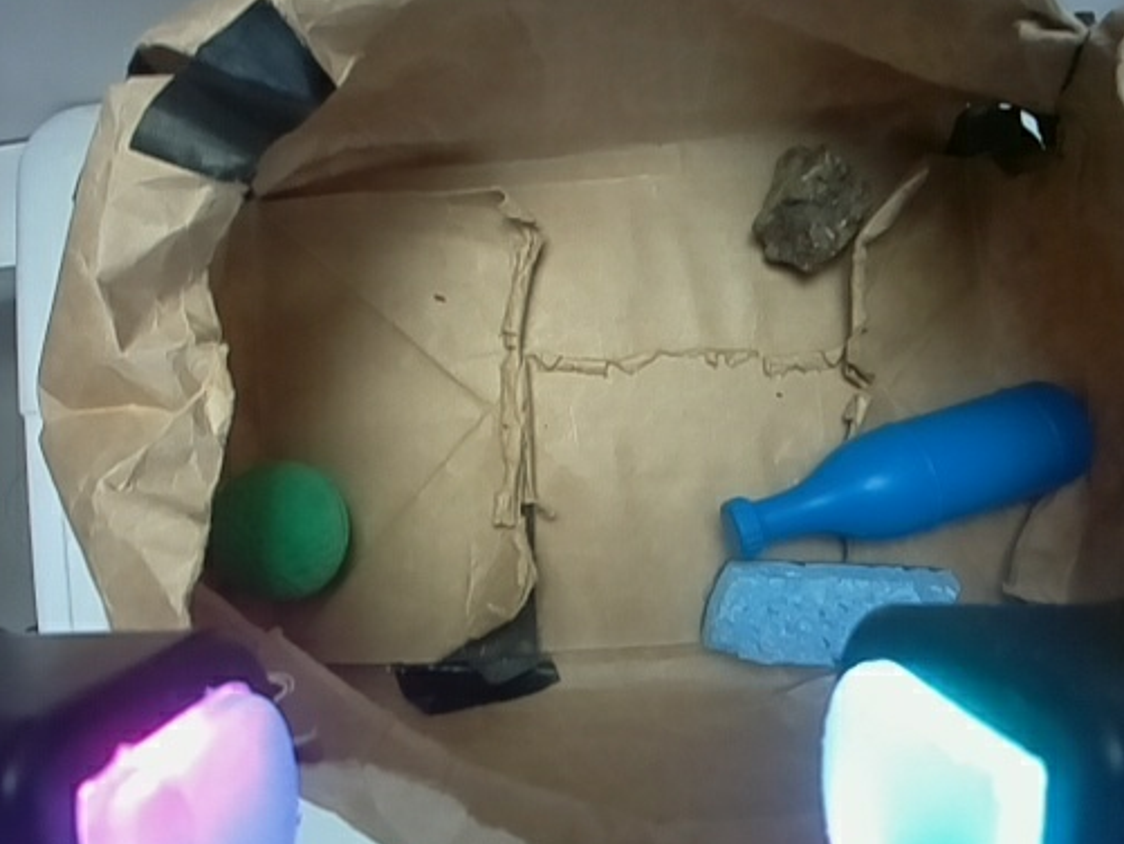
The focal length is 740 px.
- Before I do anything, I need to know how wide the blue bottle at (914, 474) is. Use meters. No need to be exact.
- That'd be about 0.03 m.
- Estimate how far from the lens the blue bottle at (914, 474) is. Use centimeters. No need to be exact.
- It's about 21 cm away.
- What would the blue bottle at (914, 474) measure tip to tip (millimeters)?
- 112 mm, roughly.
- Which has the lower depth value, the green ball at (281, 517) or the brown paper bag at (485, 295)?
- The green ball is closer.
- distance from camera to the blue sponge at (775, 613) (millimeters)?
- I'd say 212 mm.
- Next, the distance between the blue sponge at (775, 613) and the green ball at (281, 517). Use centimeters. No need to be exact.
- Roughly 14 cm in a straight line.
